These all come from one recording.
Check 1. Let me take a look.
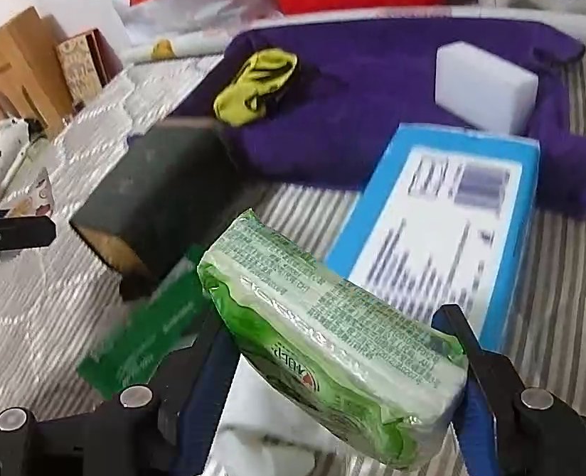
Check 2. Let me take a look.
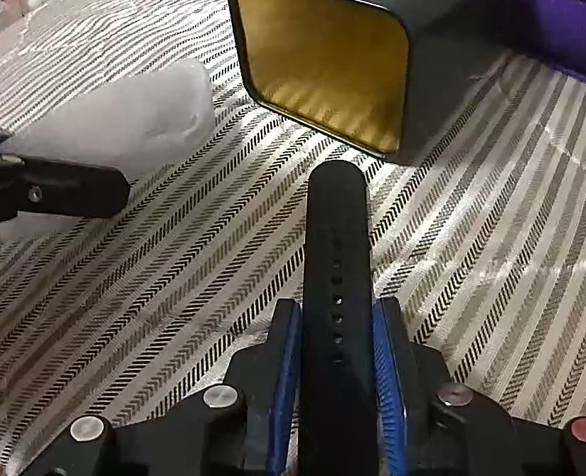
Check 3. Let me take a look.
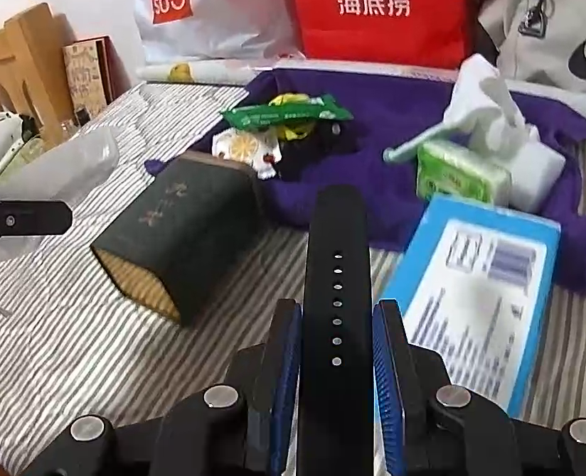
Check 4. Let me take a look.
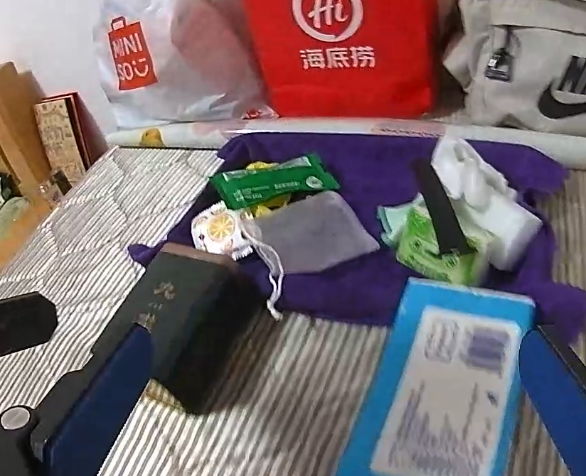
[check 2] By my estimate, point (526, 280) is 127 millimeters from the camera.
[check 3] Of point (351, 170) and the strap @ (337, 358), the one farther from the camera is point (351, 170).
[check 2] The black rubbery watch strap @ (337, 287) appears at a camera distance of 131 millimeters.
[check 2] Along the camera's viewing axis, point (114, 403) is 120 millimeters out.
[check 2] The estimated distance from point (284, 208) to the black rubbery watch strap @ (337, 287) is 39 millimeters.
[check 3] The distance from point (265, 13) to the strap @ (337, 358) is 550 millimeters.
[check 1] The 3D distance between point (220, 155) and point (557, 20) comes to 345 millimeters.
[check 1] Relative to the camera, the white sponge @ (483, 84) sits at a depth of 276 millimeters.
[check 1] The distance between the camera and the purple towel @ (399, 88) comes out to 372 millimeters.
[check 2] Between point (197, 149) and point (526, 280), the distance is 133 millimeters.
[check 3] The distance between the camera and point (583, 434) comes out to 60 millimeters.
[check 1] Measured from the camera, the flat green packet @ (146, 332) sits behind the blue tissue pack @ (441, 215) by 55 millimeters.
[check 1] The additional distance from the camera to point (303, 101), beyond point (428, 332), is 304 millimeters.
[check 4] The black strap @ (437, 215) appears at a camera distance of 327 millimeters.
